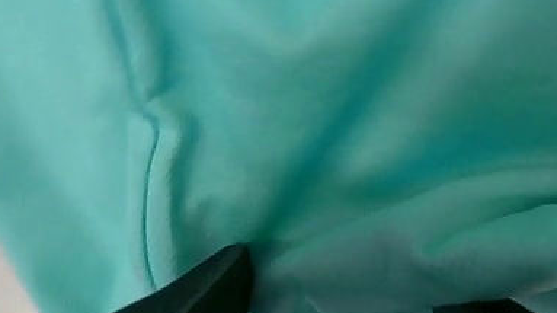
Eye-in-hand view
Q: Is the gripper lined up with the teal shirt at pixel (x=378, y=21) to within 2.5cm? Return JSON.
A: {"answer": false}
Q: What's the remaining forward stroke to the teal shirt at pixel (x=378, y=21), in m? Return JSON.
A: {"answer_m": 0.028}
